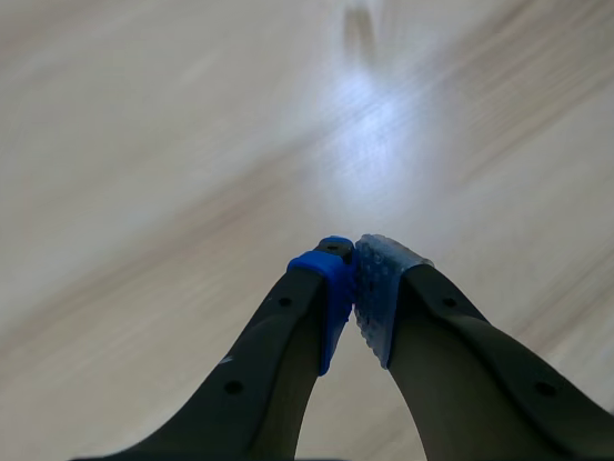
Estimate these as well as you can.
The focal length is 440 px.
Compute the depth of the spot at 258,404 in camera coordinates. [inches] 2.5
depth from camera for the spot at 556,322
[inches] 8.0
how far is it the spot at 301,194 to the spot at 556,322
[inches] 5.6
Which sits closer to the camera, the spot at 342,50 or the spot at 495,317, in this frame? spot at 495,317
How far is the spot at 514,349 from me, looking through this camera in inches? 2.8
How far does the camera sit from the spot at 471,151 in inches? 9.4
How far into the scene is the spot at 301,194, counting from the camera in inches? 9.3
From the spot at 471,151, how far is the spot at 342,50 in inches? 3.9
